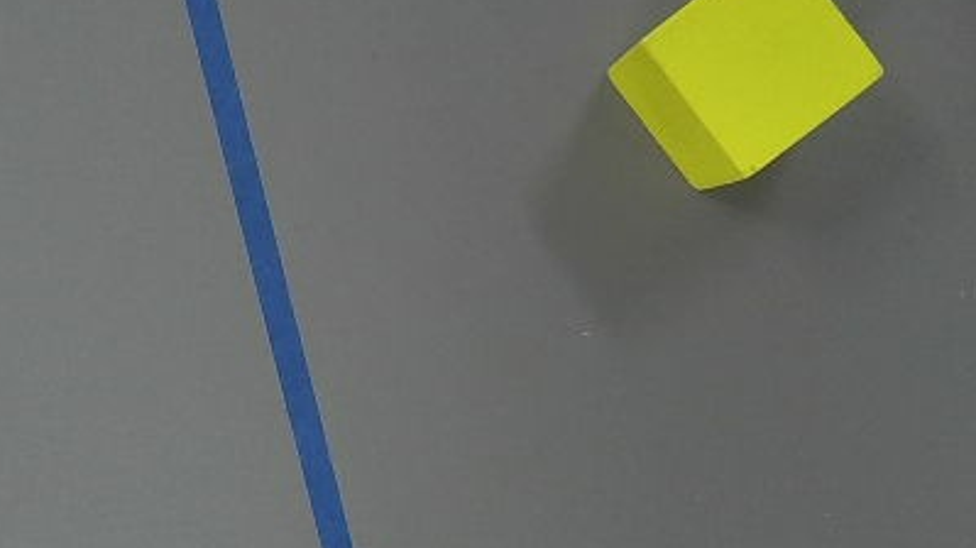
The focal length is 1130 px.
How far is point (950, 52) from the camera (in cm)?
36.9
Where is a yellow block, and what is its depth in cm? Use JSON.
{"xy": [747, 62], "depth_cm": 31.9}
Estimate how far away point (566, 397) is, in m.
0.373
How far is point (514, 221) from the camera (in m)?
0.371
